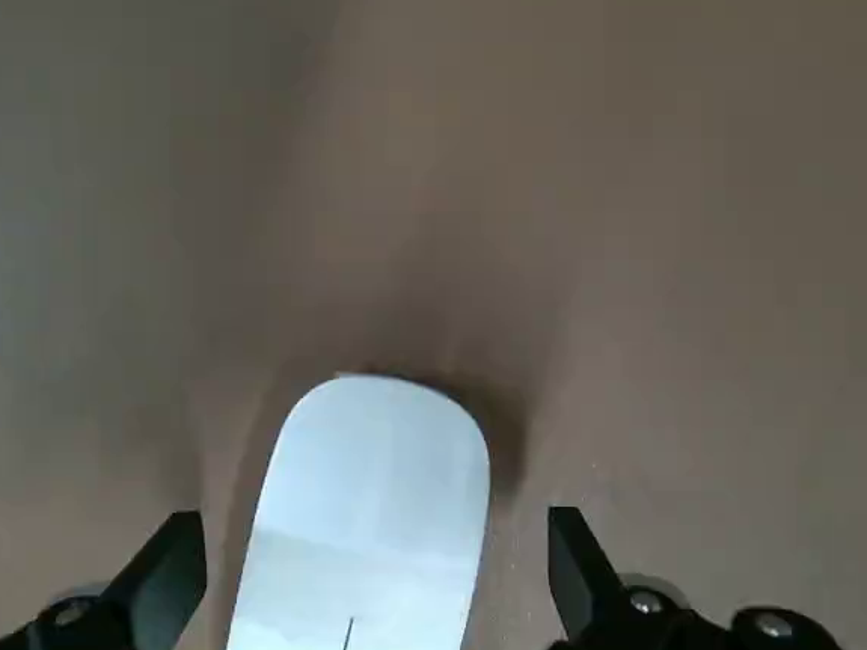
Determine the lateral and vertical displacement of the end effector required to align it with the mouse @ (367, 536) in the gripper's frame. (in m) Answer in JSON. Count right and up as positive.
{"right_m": -0.003, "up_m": -0.003}
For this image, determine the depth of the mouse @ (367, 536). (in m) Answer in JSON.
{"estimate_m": 0.150}
